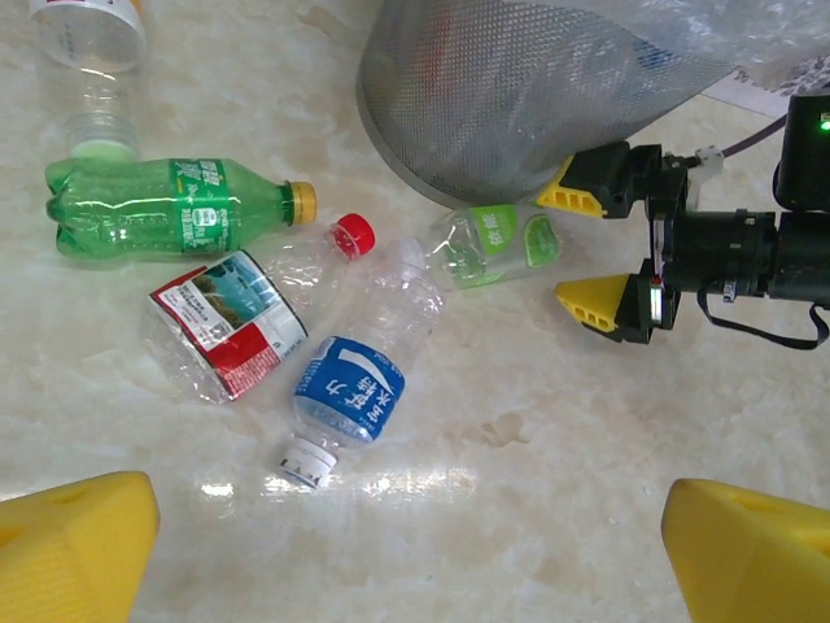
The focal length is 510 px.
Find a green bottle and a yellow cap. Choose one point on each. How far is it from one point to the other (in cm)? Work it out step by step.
Green bottle: pixel (160, 207), depth ≈ 30.3 cm
Yellow cap: pixel (304, 191), depth ≈ 35.9 cm
Offset in the image plane ≈ 7.8 cm
Depth offset = 35.9 − 30.3 = 5.6 cm
Straight-line distance = √(offset in the image plane² + depth offset²) = √(7.8² + 5.6²) = 9.6 cm
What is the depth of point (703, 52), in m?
0.26
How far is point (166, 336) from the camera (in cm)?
33.9
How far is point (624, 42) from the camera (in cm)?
26.8
